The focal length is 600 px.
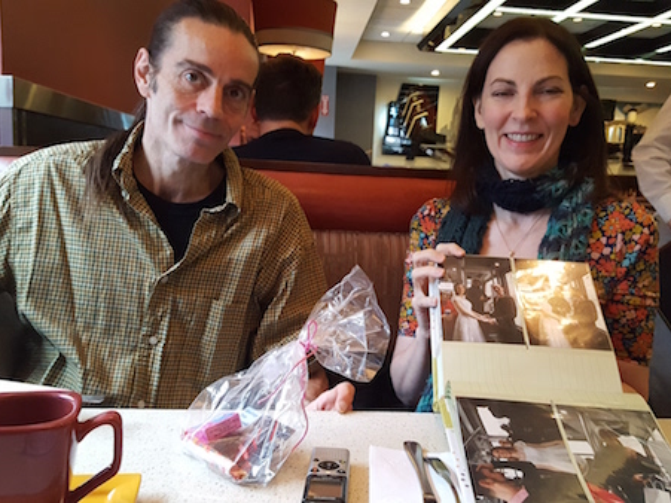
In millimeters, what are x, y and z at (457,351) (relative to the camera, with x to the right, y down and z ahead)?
(154, 126, 753)

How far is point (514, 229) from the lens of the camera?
1268 mm

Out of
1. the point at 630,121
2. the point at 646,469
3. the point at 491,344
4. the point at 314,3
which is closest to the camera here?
the point at 646,469

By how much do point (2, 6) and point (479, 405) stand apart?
1.97m

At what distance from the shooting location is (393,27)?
8.84 m

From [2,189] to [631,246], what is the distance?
1.27 m

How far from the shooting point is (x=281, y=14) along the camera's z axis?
206 inches

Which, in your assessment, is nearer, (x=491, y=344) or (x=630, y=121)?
(x=491, y=344)

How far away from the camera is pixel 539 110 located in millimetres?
1155

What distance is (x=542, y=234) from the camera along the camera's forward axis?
4.03ft

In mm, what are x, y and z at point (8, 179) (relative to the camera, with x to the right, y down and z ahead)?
(-676, -149, 1284)

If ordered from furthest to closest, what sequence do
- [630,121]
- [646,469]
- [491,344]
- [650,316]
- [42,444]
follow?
1. [630,121]
2. [650,316]
3. [491,344]
4. [646,469]
5. [42,444]

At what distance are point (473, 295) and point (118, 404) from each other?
0.80 metres

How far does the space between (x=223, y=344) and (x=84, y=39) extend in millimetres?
2042

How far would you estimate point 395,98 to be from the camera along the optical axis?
41.5 feet

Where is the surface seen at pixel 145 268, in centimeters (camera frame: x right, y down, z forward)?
(-38, 3, 124)

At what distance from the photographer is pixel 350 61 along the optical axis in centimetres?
1110

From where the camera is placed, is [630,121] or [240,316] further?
[630,121]

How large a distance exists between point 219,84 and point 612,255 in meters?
0.87

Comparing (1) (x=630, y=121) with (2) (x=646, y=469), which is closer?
(2) (x=646, y=469)

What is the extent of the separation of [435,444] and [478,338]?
0.14 m

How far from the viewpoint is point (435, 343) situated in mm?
816

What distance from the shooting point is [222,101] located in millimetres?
1276
